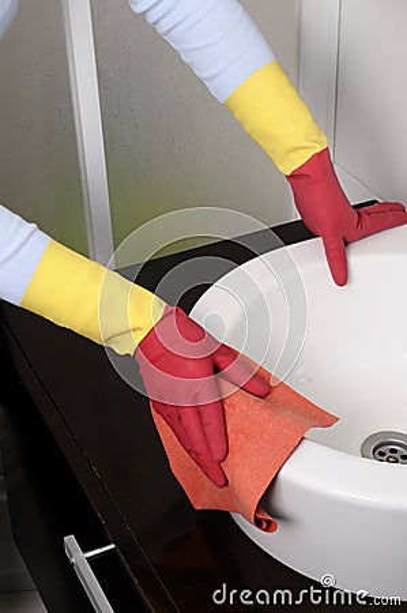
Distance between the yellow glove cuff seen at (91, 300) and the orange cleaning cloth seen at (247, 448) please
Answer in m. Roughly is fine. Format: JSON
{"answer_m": 0.2}
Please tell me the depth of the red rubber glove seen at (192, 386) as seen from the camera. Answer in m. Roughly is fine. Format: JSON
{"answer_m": 1.4}
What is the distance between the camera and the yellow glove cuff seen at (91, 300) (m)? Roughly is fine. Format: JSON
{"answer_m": 1.4}
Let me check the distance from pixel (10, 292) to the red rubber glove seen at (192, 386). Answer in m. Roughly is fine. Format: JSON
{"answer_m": 0.2}
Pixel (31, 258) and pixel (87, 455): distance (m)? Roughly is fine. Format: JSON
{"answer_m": 0.2}
